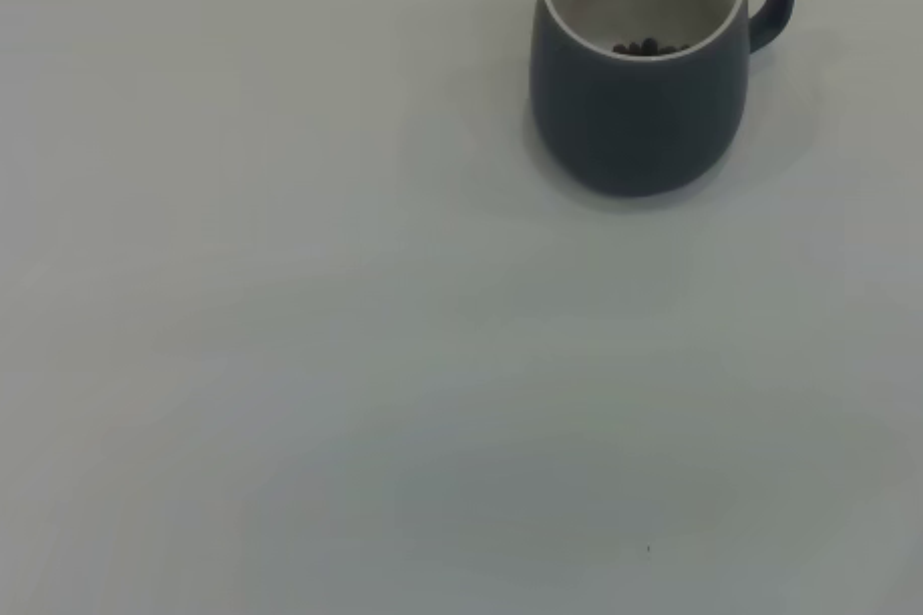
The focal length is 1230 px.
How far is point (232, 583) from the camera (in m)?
0.474
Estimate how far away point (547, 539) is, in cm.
48.1
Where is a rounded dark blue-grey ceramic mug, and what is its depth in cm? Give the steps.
Position in the image: (634, 125)
Endpoints: (531, 91), (745, 91)
Span in the image = 745 - 531 = 214 px
Actual span: about 9.0 cm
Depth = focal length * actual span / span in the image = 1230 * 9.0 / 214 = 51.7 cm
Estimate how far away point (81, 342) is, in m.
0.512
